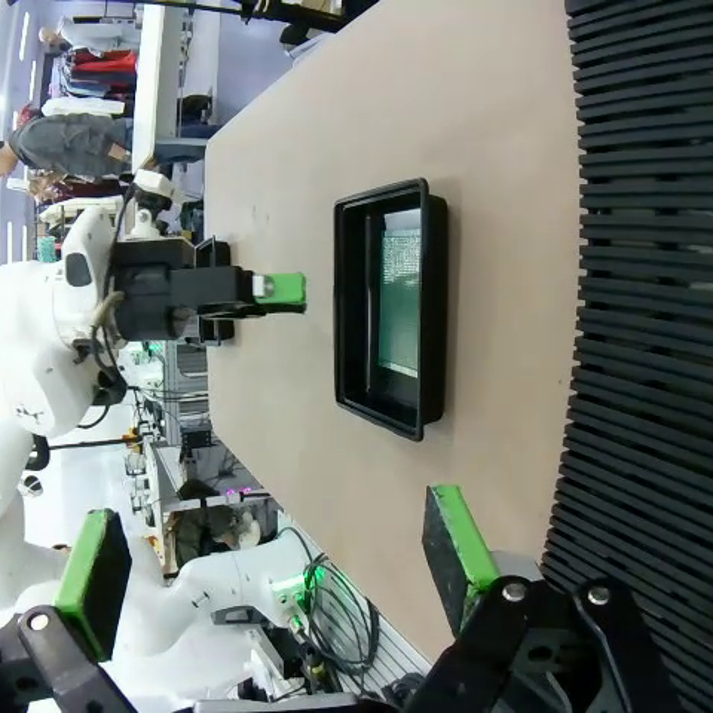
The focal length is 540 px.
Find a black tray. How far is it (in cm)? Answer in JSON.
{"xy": [392, 226], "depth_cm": 44.6}
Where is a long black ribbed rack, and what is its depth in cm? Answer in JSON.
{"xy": [663, 508], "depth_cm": 20.9}
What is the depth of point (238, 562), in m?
0.983
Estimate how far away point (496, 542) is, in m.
0.352
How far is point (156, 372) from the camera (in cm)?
258.3
